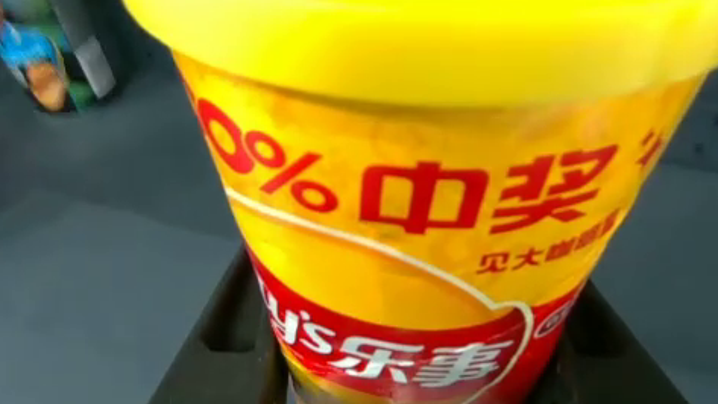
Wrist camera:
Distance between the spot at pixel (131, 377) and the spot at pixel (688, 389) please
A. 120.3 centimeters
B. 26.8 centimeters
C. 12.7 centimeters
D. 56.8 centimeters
B
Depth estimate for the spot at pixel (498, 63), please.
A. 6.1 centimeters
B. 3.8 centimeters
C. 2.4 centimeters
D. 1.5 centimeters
B
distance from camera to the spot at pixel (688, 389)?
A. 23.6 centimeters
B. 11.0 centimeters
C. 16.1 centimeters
A
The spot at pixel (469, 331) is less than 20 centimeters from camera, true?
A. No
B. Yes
B
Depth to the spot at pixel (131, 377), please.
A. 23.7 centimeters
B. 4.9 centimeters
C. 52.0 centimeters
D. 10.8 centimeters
A
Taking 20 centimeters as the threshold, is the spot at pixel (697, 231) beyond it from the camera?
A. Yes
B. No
A
